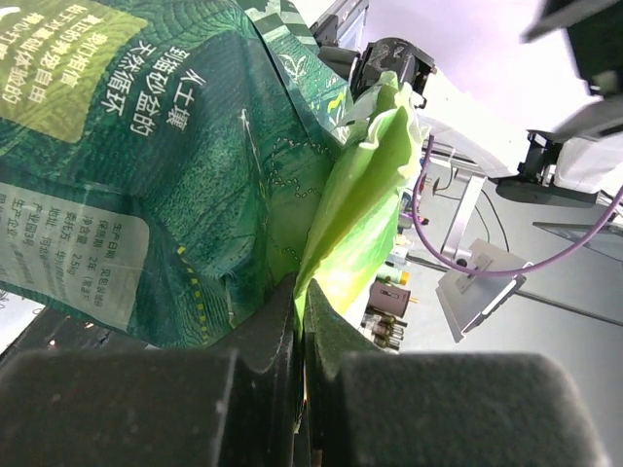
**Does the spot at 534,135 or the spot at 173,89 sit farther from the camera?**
My answer is the spot at 534,135.

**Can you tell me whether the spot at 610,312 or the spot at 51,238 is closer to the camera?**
The spot at 51,238, it seems.

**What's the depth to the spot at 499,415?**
1.2 inches.

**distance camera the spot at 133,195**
Approximately 4.9 inches.

